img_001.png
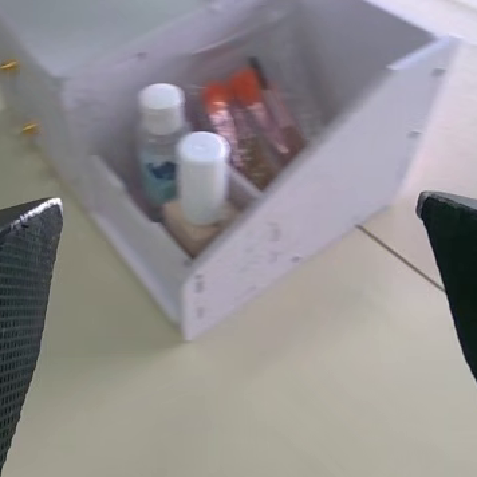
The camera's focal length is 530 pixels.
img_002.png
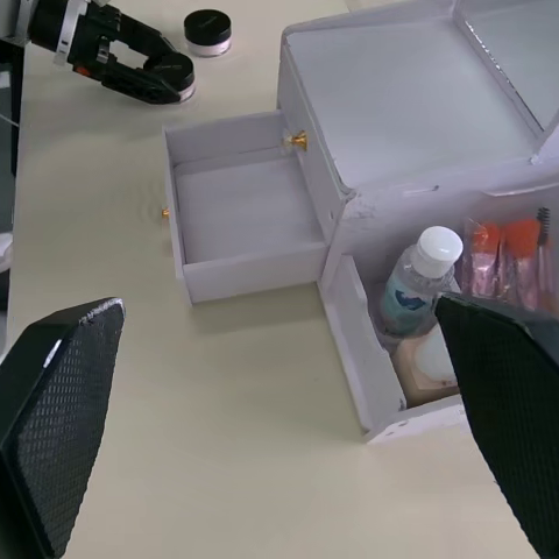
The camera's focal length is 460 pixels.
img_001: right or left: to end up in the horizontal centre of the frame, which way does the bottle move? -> Right
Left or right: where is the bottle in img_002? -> Right
